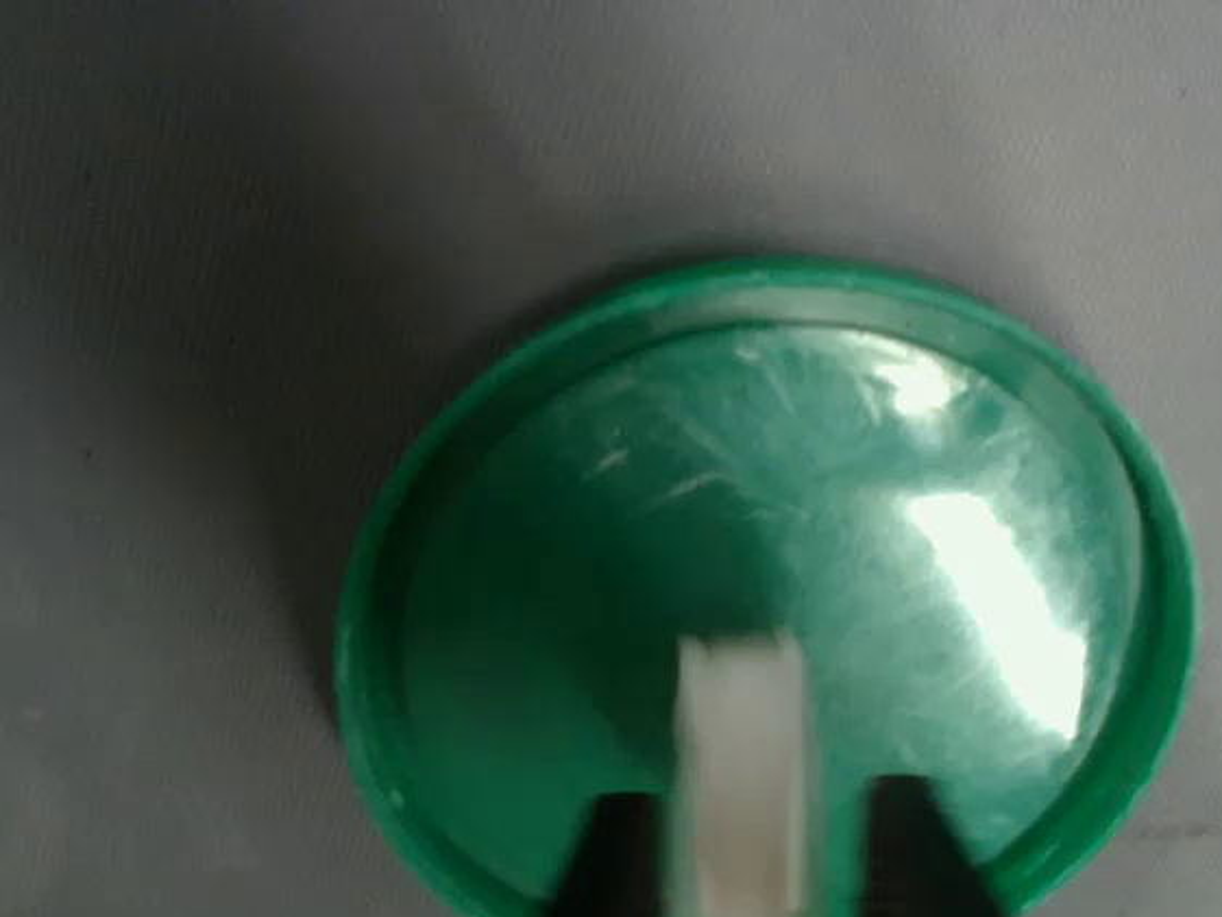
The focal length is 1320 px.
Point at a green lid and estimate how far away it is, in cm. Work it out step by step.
Position in the image: (911, 488)
Opposite edges: (356, 553), (1185, 680)
Size in the image = √((1185 − 356)² + (680 − 553)²) = 839 px
Actual size ≈ 8.3 cm
Depth = focal length × actual size ÷ size in the image = 1320 × 8.3 ÷ 839 = 13.1 cm
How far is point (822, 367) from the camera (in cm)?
11.9
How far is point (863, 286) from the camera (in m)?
0.115
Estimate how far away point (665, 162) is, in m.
0.110
